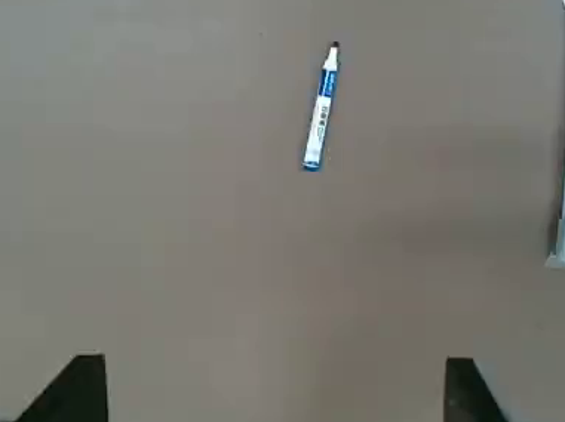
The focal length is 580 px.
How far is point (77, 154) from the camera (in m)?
0.625
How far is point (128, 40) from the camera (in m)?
0.602
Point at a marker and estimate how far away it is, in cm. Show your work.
Location: (328, 76)
Endpoints: (310, 171), (334, 42)
Size in pixels = √((334 − 310)² + (171 − 42)²) = 131 px
Physical size ≈ 13.6 cm
Distance = focal length × physical size / size in pixels = 580 × 13.6 / 131 = 60.2 cm
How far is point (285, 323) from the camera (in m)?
0.654
